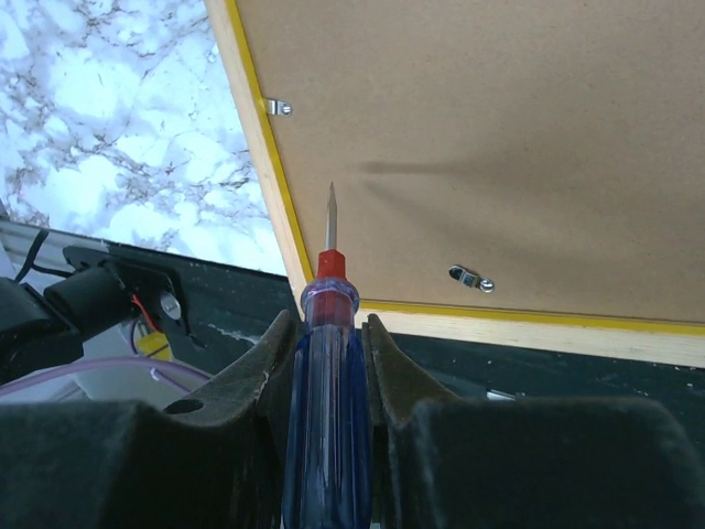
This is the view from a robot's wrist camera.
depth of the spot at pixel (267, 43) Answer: 9.0 in
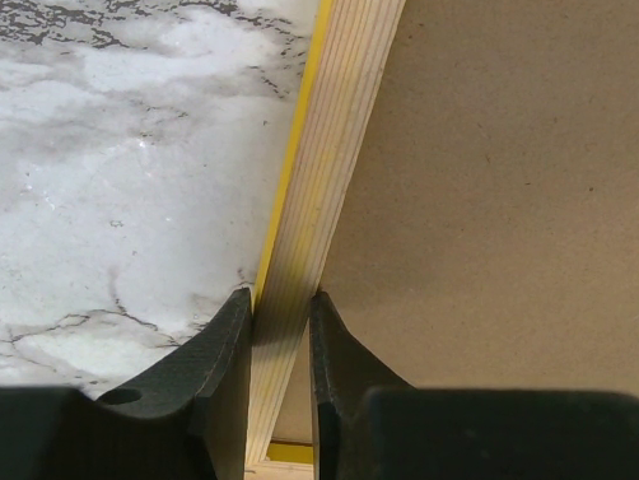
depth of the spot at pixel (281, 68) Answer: 4.9 in
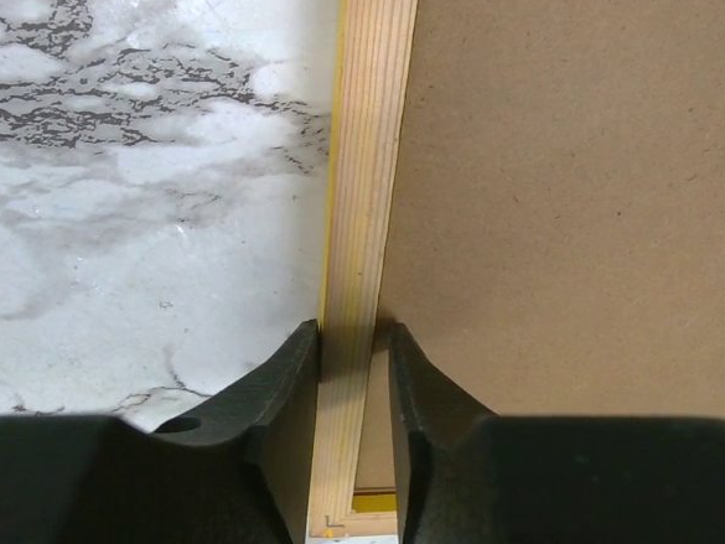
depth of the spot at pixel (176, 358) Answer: 6.3 in
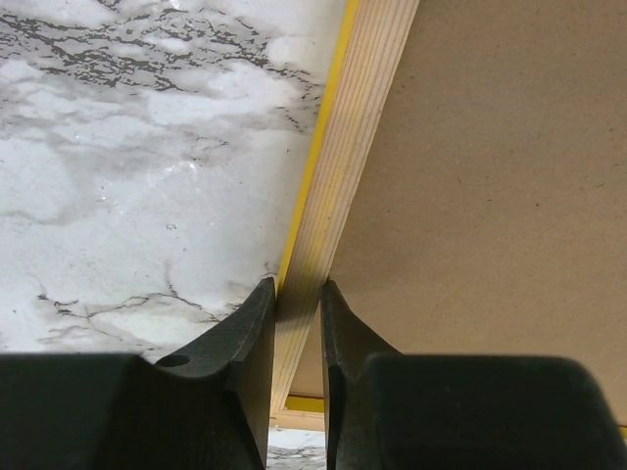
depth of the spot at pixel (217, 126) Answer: 5.0 in
